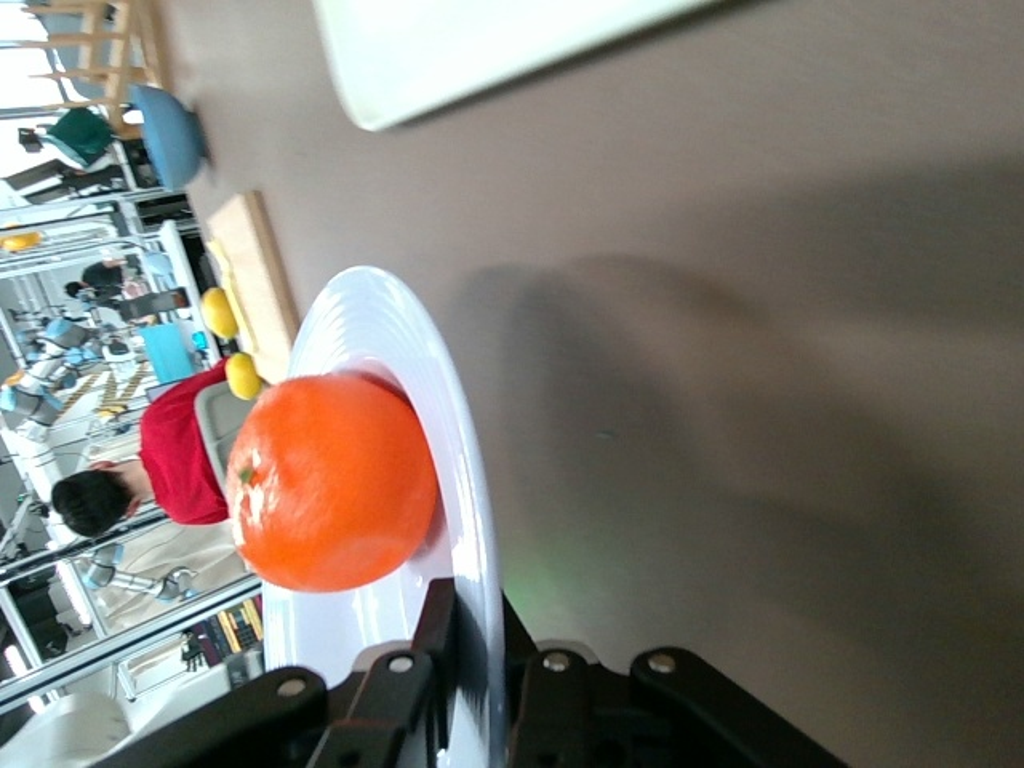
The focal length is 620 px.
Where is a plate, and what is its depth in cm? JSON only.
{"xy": [368, 327], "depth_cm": 19.9}
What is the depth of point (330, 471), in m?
0.171
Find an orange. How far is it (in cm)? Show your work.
Pixel: (332, 480)
Edges: (317, 377), (343, 588)
Size in the image = sqrt((343 - 317)**2 + (588 - 377)**2) = 213 px
Physical size ~ 6.3 cm
Depth = focal length * physical size / size in the image = 620 * 6.3 / 213 = 18.3 cm
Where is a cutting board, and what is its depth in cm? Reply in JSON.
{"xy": [240, 232], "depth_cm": 69.3}
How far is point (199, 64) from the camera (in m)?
0.681
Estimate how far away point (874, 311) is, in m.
0.137
